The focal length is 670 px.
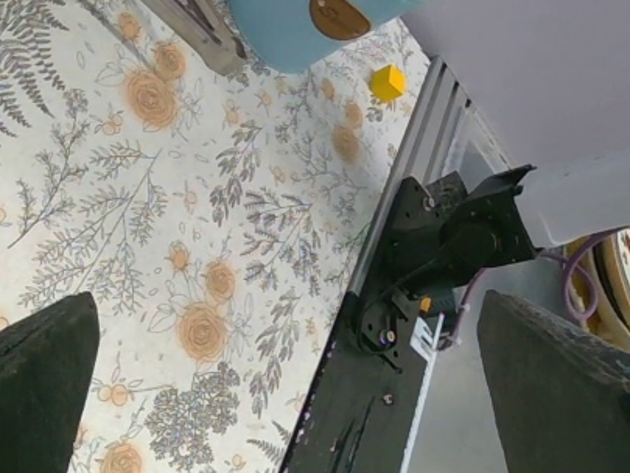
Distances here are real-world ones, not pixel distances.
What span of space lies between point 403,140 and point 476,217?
19.8 centimetres

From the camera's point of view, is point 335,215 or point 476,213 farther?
point 335,215

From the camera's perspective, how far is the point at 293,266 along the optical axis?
0.551 meters

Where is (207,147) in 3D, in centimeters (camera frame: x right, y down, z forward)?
(-8.3, -6.9, 51.2)

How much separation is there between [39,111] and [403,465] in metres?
0.412

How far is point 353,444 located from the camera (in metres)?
0.549

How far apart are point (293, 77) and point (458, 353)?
0.326 meters

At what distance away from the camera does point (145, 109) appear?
0.476 meters

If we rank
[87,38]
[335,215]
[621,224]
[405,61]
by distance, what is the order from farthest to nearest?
1. [405,61]
2. [335,215]
3. [621,224]
4. [87,38]

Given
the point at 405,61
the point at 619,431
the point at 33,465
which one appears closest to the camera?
the point at 619,431

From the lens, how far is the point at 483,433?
2.269 feet

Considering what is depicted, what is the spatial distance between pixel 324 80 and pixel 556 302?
1.560 ft

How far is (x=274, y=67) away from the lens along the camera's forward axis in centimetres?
59.3

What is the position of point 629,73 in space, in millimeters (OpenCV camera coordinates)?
(368, -191, 785)

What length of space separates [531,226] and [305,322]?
196 millimetres

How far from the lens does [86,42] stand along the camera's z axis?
1.484 feet

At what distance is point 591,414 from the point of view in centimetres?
9.4

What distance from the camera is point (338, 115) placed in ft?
2.122

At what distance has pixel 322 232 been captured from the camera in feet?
1.929

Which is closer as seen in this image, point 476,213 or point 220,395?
point 220,395

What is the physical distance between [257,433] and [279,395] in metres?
0.035

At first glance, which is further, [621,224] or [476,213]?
[476,213]

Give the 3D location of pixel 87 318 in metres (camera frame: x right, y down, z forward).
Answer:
(-0.048, 0.017, 0.140)
